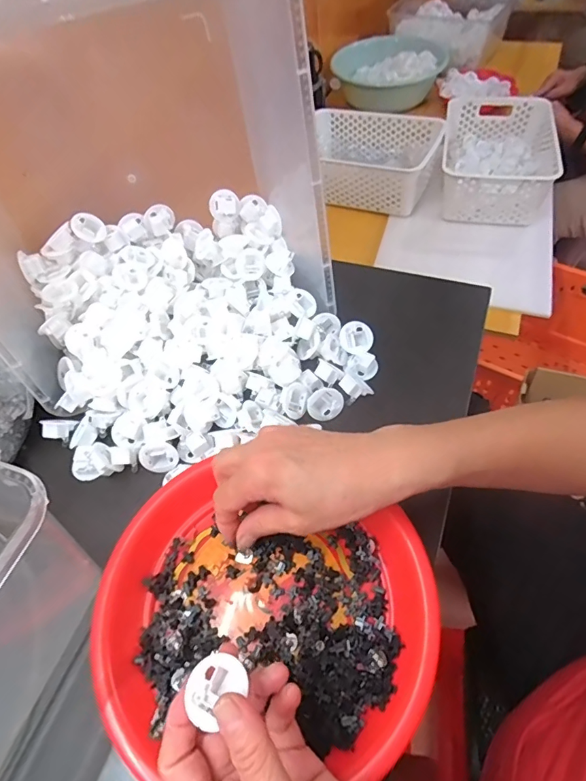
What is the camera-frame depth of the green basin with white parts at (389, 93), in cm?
125.8
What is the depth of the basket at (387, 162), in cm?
100.4
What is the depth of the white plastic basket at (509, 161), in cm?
96.4
